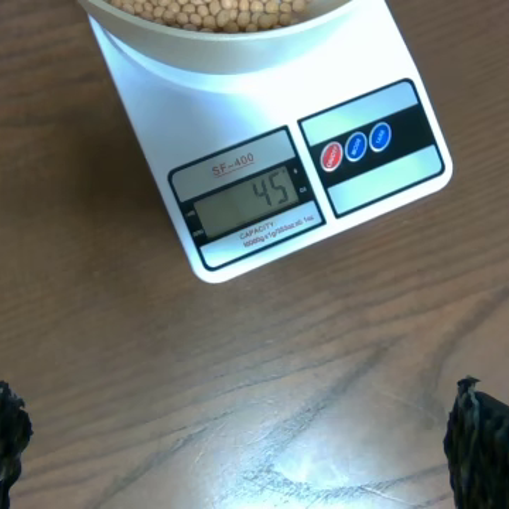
Operator: How far would the fingers have to move in a straight line to touch the bowl at (200, 51)?
Robot: Approx. 12.9 cm
Operator: gripper to the scale at (294, 147) move?? left right up down fwd back
Robot: Right: 2.9 cm, then up: 1.8 cm, then forward: 16.7 cm
